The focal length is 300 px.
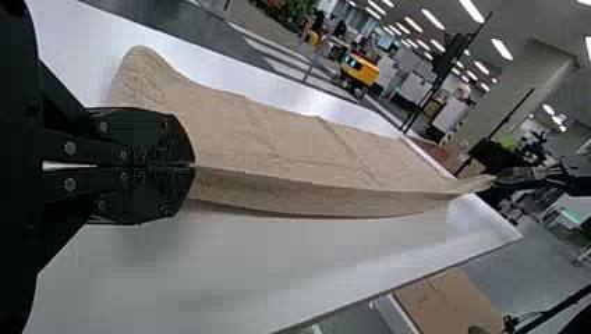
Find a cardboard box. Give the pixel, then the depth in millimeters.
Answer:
[450,304], 1653 millimeters

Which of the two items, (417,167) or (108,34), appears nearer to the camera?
(108,34)

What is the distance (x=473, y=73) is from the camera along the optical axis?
23.015 feet

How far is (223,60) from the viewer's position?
0.664m

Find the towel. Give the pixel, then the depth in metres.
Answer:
(293, 149), 0.466 metres

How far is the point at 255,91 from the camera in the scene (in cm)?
62.1

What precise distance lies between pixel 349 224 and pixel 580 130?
8.605 m

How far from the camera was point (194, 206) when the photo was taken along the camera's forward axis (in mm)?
289

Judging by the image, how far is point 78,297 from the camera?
7.12 inches

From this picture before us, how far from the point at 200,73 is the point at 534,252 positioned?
4962 mm

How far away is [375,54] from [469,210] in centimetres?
719.6

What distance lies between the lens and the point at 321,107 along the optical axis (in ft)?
2.578

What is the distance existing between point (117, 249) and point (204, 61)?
46.5 centimetres

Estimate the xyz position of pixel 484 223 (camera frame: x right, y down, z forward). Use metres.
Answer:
(0.439, 0.134, 0.696)

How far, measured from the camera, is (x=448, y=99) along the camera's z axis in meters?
6.565

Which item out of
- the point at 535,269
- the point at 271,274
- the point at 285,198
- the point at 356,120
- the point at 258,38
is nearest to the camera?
the point at 271,274

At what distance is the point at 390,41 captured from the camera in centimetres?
709.6

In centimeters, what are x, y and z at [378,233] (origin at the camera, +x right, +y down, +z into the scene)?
(11.6, 9.5, 42.2)

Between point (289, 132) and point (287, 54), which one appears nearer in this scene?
point (289, 132)
